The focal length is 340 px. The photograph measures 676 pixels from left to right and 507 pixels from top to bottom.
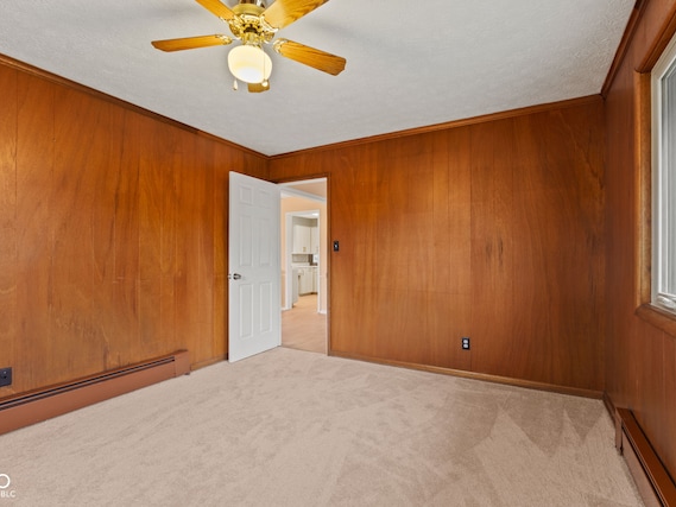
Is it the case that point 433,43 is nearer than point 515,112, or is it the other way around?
point 433,43

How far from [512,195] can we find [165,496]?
3.20 m

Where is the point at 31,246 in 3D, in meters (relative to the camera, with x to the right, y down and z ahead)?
(-2.10, -0.05, 2.33)

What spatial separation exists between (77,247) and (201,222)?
1125mm

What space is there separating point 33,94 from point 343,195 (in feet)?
8.68

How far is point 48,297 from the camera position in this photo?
241 cm

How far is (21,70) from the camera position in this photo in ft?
7.45

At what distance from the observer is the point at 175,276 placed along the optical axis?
3.26 metres

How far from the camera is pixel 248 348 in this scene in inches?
150

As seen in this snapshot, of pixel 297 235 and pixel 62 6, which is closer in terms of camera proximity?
pixel 62 6

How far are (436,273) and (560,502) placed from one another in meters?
2.00

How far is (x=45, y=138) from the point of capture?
7.87 ft

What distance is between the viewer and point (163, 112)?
3.03m

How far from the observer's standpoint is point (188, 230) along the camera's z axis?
338cm

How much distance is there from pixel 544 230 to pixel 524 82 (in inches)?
47.0

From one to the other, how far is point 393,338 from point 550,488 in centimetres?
196

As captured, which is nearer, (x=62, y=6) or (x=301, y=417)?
(x=62, y=6)

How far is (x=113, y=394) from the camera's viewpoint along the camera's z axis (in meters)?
2.71

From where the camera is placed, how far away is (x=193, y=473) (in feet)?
5.84

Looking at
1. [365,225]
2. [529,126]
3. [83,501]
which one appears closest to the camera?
[83,501]

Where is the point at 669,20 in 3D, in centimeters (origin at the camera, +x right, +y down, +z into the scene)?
(140, -98, 141)

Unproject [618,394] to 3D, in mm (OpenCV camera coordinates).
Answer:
(1837, 925, 2203)

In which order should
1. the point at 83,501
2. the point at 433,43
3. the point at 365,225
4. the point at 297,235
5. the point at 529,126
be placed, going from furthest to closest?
the point at 297,235
the point at 365,225
the point at 529,126
the point at 433,43
the point at 83,501
